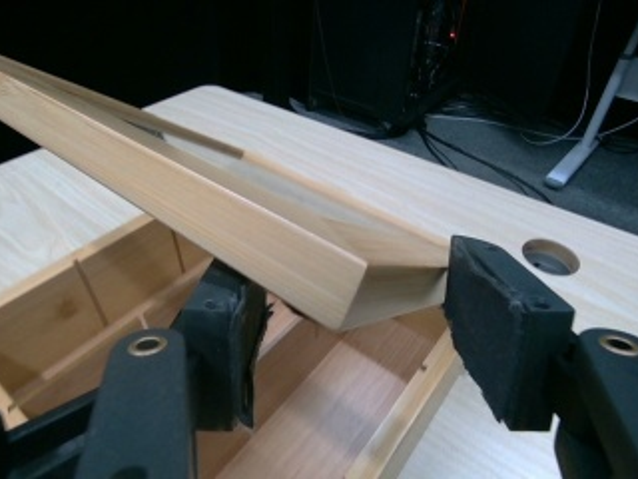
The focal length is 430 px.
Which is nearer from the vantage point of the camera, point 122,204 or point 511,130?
point 122,204

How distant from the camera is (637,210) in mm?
1459

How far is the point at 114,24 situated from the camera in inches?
48.57

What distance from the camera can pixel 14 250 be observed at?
391mm

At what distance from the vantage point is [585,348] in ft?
0.21

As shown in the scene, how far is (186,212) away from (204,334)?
25 mm

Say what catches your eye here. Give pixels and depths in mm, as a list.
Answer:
- lid [337,270]: 69 mm

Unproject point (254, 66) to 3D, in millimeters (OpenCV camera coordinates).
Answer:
(-276, -734, 1841)

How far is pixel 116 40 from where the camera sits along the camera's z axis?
1.25 m

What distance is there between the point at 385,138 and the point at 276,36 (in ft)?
1.95

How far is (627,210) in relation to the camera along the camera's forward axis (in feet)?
4.79

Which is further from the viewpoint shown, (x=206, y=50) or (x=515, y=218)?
(x=206, y=50)

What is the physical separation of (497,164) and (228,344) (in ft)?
5.87

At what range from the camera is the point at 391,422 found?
195 mm

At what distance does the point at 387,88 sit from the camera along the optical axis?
1.74 m

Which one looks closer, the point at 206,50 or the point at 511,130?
the point at 206,50

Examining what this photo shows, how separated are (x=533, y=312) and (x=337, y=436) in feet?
0.74

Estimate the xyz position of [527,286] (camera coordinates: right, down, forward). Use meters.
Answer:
(0.036, 0.008, 0.074)
